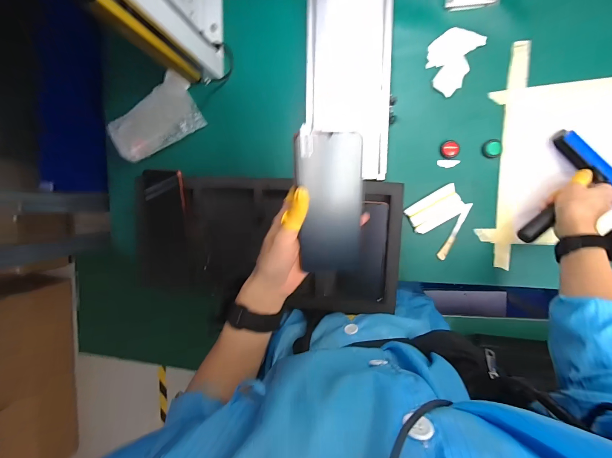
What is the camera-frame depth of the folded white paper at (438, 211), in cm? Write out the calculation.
Edges: (411, 224), (460, 196)
Real size across the line of sight ≈ 10.5 cm
Size in the image = sqrt((460 - 411)^2 + (224 - 196)^2) = 56 px
Focal length ≈ 280 px
Distance = focal length * real size / size in the image = 280 * 10.5 / 56 = 52.5 cm
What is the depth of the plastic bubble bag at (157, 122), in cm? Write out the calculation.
Edges: (111, 140), (191, 96)
Real size across the line of sight ≈ 18.8 cm
Size in the image = sqrt((191 - 111)^2 + (140 - 96)^2) = 91 px
Distance = focal length * real size / size in the image = 280 * 18.8 / 91 = 57.8 cm
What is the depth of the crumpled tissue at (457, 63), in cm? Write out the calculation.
Edges: (472, 31), (438, 92)
Real size across the line of sight ≈ 12.2 cm
Size in the image = sqrt((472 - 438)^2 + (92 - 31)^2) = 70 px
Distance = focal length * real size / size in the image = 280 * 12.2 / 70 = 48.8 cm
